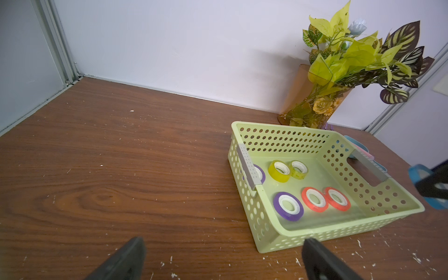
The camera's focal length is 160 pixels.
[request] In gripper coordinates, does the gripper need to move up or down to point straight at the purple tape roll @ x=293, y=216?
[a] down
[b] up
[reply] [a] down
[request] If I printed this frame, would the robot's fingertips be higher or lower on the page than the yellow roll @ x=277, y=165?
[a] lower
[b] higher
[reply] [a] lower
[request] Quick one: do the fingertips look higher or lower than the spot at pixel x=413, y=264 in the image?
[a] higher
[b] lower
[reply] [a] higher
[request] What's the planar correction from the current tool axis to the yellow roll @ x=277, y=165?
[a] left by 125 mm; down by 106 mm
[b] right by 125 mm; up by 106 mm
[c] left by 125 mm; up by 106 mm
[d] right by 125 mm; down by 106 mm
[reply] [d] right by 125 mm; down by 106 mm
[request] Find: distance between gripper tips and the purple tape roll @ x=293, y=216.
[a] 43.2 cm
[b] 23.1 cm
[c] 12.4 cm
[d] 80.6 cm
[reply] [b] 23.1 cm
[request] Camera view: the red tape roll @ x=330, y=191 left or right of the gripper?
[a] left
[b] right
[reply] [b] right
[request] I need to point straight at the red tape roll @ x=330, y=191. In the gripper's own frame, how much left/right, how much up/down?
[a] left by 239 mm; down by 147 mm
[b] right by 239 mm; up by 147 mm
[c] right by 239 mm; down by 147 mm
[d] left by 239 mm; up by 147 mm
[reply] [c] right by 239 mm; down by 147 mm
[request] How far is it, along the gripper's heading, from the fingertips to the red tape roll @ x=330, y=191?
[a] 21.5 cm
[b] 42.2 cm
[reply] [a] 21.5 cm
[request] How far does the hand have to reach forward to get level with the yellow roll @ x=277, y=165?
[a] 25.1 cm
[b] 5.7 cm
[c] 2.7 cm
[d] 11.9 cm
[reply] [a] 25.1 cm
